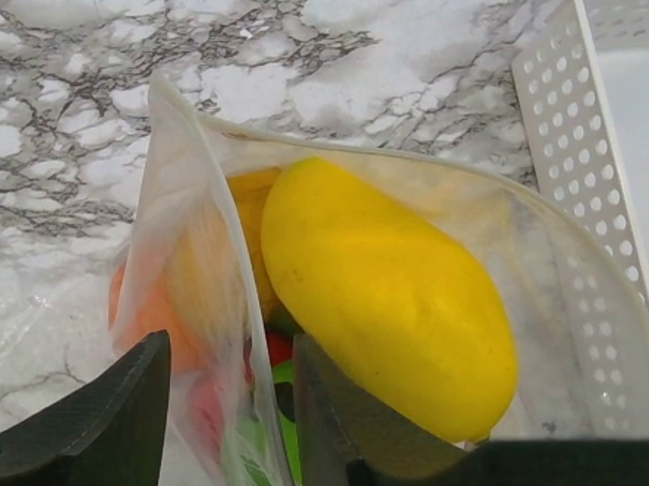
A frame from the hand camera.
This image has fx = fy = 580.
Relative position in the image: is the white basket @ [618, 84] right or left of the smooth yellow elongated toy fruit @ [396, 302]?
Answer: Right.
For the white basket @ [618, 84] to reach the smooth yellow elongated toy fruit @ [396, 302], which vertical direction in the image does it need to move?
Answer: Down.
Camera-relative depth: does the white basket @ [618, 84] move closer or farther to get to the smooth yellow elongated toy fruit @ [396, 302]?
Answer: Closer.
